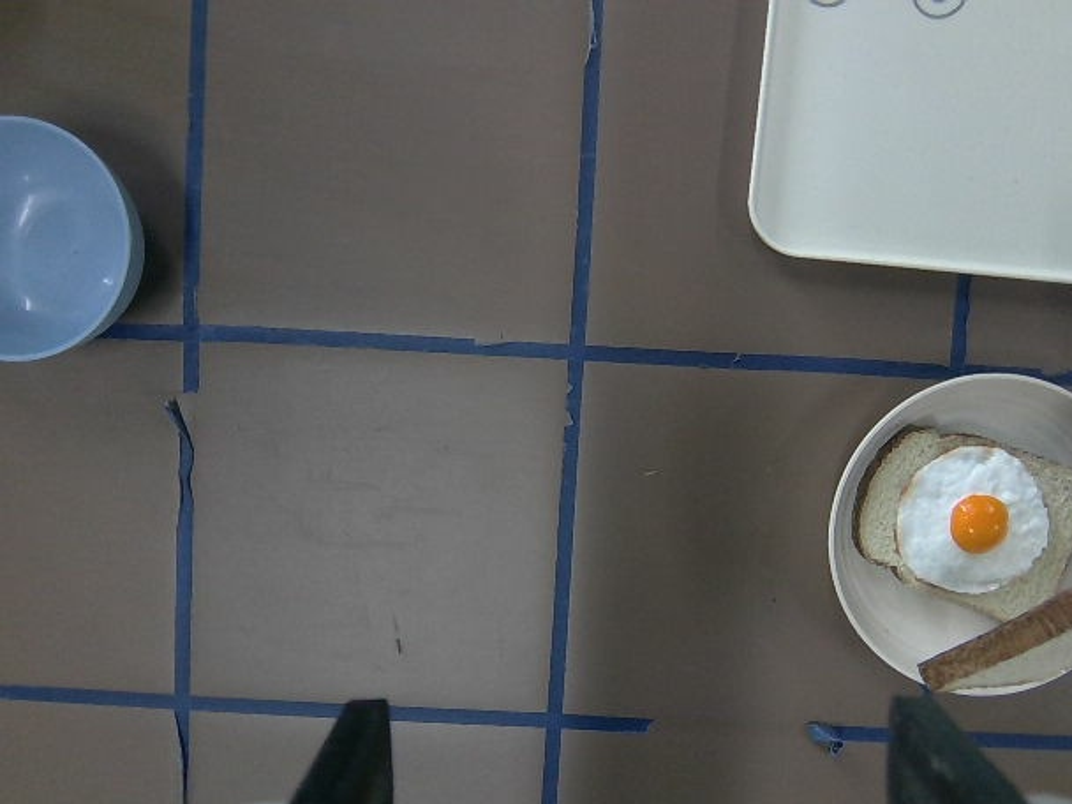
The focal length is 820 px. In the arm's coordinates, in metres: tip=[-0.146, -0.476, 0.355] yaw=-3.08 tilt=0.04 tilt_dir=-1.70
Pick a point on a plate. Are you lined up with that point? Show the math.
Plate: pixel (1032, 415)
Spot straight below the gripper: (584, 479)
Gap right in the image ≈ 0.278 m
Gap up in the image ≈ 0.040 m
Image right, in the arm's axes = (cos(yaw), sin(yaw)) = (cos(-3.08), sin(-3.08)) = (-0.998, -0.062)
Image up, in the arm's axes = (-sin(yaw), cos(yaw)) = (0.062, -0.998)
Move = gap right · image right + gap up · image up = 0.278 · (-0.998, -0.062) + 0.040 · (0.062, -0.998) = (-0.275, -0.057) m
Target = tip + move = (-0.146, -0.476) + (-0.275, -0.057) = (-0.421, -0.533) m
Length of the move = √((-0.275)² + (-0.057)²) = 0.281 m
Lined up (within 0.02 m)? 0.281 ≥ 0.02, so no
